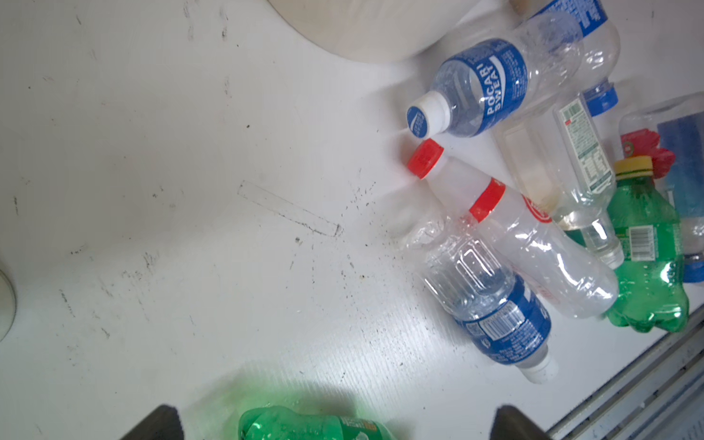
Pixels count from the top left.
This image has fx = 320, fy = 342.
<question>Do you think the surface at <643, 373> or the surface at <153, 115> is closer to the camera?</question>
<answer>The surface at <153, 115></answer>
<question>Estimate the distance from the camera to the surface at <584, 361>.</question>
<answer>33.9 centimeters</answer>
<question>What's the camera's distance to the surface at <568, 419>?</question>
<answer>32.6 centimeters</answer>
